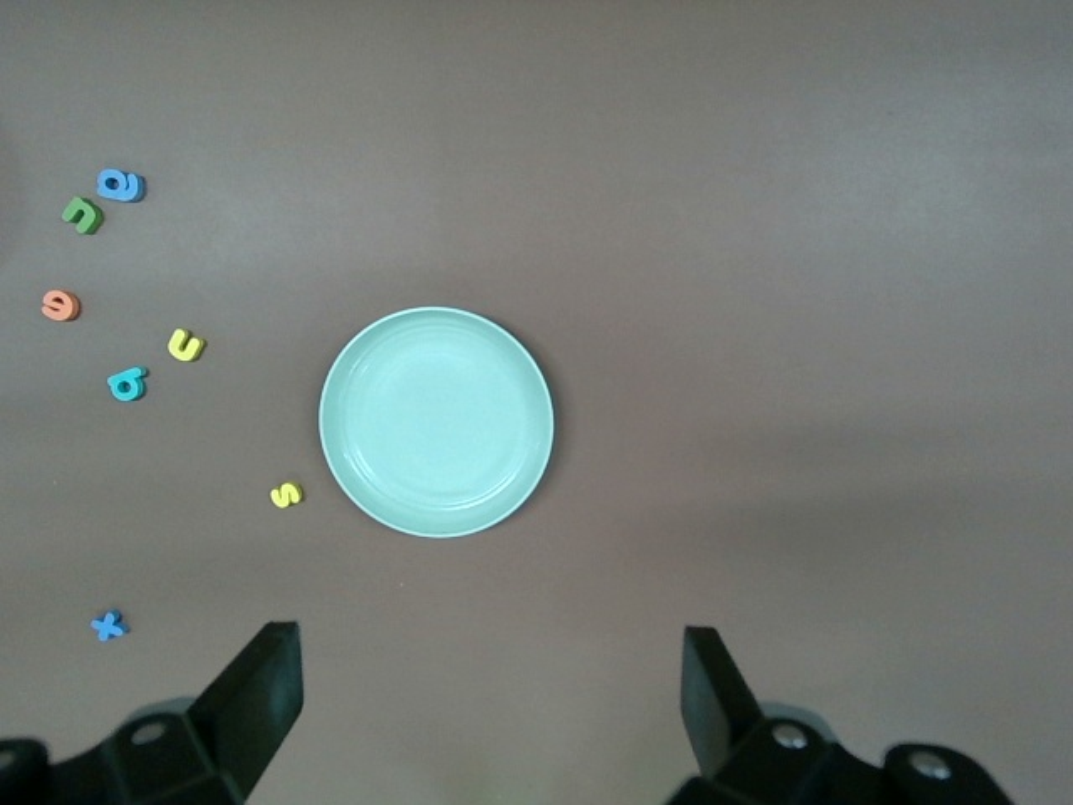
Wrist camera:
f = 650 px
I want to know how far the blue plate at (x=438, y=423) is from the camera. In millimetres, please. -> ~568 millimetres
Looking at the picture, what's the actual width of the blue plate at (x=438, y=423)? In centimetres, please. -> ~19.6 centimetres
